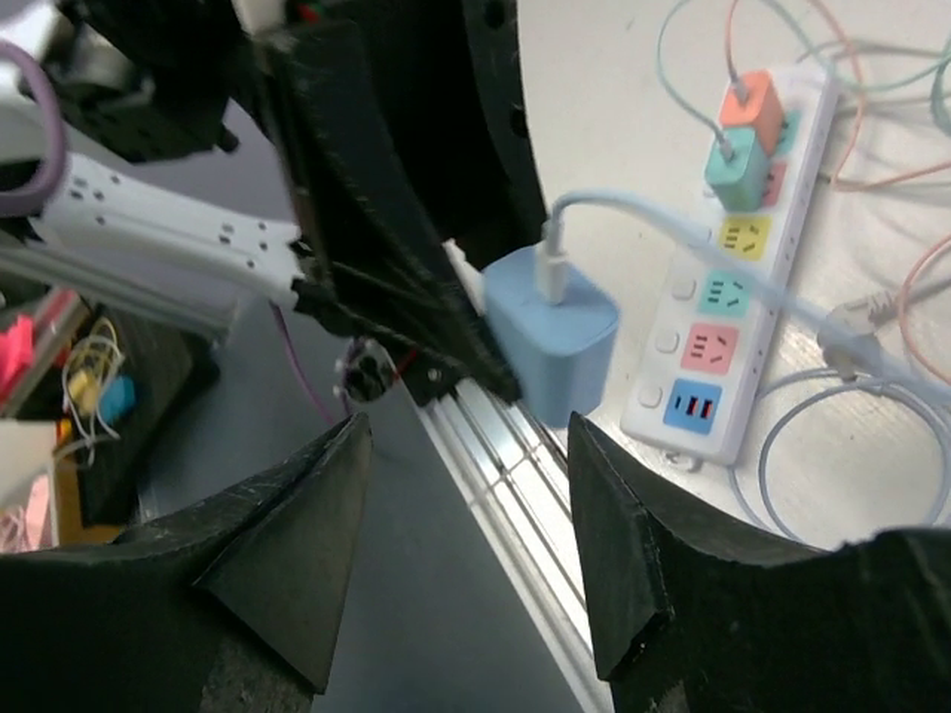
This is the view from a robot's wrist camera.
Question: The gripper needs to line up with the teal charger @ (556, 345); what side-to-side move does that take? Roughly is fine.
Answer: I'd say 25 mm right.

Question: The gripper needs to line up with the power strip; what side-to-side move does that take? Roughly is fine.
Answer: I'd say 144 mm right.

Question: The gripper needs to line up with the orange plug @ (761, 112); what side-to-side move does that take? Roughly is fine.
Answer: I'd say 188 mm right.

